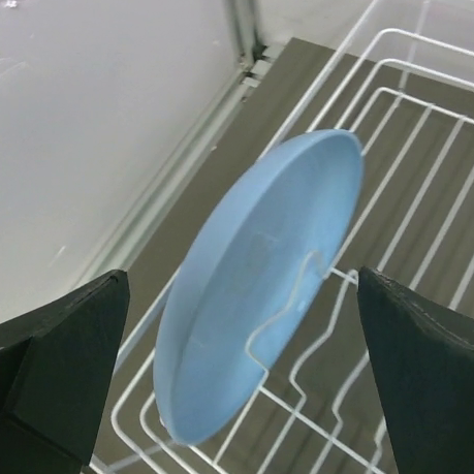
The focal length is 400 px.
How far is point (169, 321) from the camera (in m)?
0.168
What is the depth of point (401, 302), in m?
0.107
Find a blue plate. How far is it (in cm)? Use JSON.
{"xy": [287, 211], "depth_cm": 25.2}
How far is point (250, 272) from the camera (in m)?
0.245
